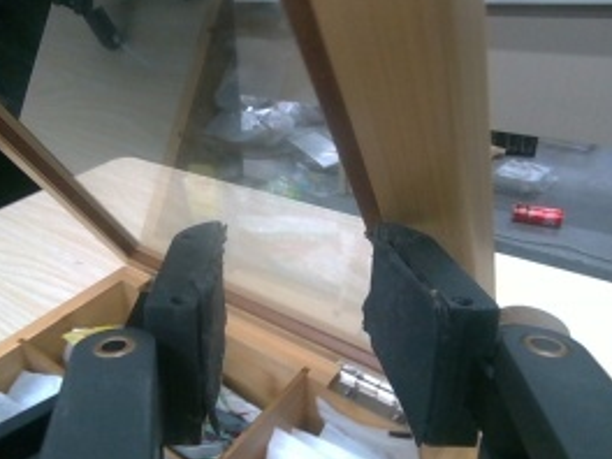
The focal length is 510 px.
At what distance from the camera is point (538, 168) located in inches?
76.01

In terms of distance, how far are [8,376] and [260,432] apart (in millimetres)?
144

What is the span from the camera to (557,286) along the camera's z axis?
409 millimetres

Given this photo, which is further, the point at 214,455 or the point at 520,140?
the point at 520,140

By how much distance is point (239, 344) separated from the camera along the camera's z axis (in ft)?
0.85

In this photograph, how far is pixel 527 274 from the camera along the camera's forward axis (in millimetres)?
422

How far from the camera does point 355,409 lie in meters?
0.23

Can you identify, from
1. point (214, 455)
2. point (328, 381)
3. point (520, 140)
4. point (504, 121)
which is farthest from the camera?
point (520, 140)

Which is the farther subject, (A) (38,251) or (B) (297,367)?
(A) (38,251)

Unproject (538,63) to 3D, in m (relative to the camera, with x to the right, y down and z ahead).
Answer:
(0.605, -0.435, 1.385)

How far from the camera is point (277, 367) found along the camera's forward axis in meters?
0.25

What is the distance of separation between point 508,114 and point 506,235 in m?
0.36

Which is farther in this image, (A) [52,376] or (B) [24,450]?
(A) [52,376]

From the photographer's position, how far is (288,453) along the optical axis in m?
0.22

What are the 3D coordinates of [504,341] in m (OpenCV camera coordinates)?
(0.027, 0.015, 0.071)

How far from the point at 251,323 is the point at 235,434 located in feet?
0.22

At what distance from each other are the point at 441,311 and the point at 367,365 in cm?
16.9

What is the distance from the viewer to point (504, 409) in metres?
0.07

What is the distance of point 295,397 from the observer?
233 mm

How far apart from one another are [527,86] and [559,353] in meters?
1.52

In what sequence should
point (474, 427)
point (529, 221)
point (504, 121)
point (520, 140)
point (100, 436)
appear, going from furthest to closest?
point (520, 140), point (529, 221), point (504, 121), point (474, 427), point (100, 436)

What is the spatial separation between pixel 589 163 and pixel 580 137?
2.102 ft

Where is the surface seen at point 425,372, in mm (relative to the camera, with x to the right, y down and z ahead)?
(18, 21, 78)
